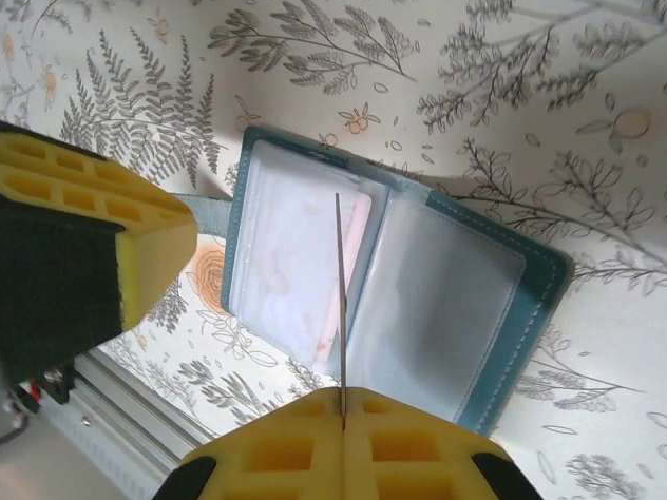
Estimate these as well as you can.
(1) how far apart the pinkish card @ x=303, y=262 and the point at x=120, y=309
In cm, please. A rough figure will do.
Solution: 8
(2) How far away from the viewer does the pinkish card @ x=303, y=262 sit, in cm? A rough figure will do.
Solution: 19
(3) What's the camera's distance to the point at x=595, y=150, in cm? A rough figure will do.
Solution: 13
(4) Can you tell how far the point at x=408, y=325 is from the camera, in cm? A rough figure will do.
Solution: 16
